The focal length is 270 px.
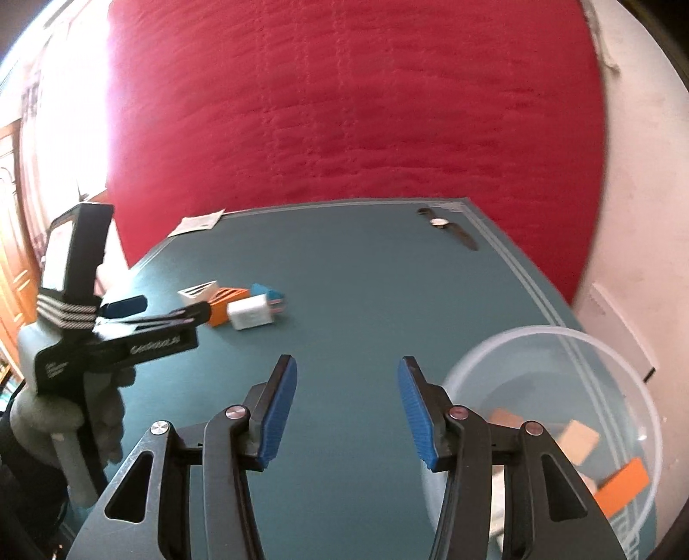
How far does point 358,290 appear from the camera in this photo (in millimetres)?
325

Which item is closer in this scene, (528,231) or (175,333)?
(175,333)

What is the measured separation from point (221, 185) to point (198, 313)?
0.583 m

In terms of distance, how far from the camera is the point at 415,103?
48.4cm

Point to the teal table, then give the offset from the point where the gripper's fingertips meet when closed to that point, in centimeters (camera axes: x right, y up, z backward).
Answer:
[366, 280], offset (2.6, 5.2, -21.0)

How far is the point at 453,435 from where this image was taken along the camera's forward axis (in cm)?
6.9

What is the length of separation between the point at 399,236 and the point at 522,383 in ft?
1.025

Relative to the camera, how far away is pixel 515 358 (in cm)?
19.3

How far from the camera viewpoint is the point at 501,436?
0.067 meters

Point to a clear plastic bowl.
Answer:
[556,340]

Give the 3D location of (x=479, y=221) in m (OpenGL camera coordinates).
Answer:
(0.271, 0.145, -0.476)

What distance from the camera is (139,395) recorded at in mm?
205

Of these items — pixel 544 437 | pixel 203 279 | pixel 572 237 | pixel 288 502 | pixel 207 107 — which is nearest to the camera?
pixel 544 437

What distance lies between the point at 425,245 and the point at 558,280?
2.095 feet

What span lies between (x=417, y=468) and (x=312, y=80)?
71.2 cm

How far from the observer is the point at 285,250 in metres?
0.432

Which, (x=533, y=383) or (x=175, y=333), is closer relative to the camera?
(x=175, y=333)

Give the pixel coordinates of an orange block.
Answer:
(623, 482)

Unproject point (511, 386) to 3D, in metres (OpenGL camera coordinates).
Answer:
(0.143, -0.080, -0.187)

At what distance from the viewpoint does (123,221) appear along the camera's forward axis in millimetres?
719

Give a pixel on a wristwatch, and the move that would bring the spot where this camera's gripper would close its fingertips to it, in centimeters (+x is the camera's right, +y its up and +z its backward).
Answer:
(448, 225), offset (18.5, 15.7, -31.5)
